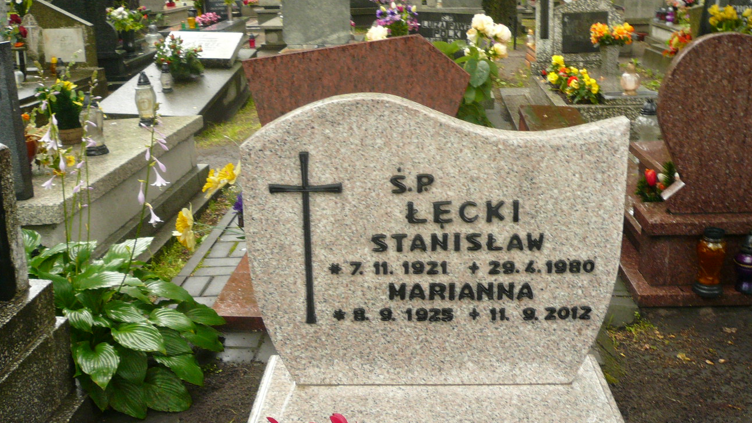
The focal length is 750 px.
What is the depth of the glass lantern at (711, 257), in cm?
286.7
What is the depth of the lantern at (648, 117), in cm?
378.9
